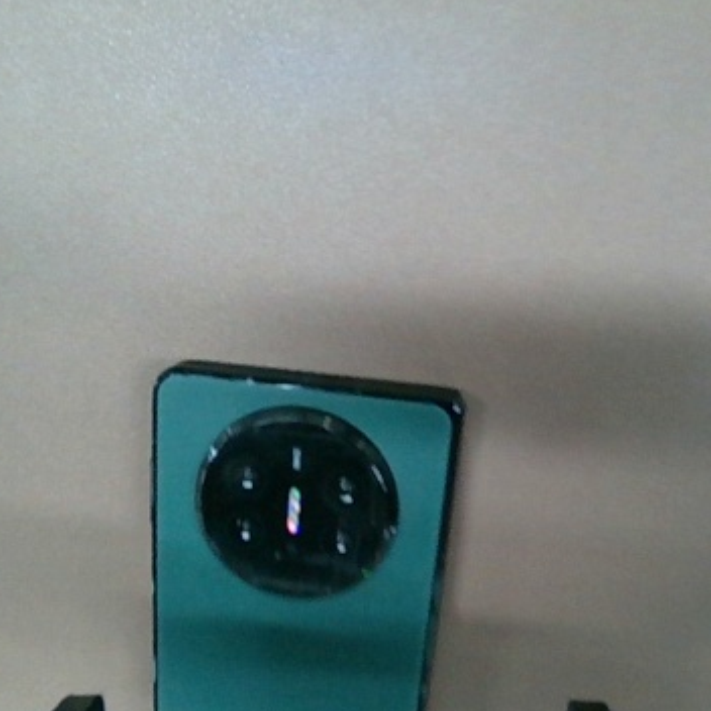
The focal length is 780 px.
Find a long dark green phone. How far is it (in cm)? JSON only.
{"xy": [301, 487], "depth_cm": 17.8}
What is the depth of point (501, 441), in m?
0.19
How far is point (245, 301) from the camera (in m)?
0.18
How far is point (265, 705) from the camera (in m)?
0.20
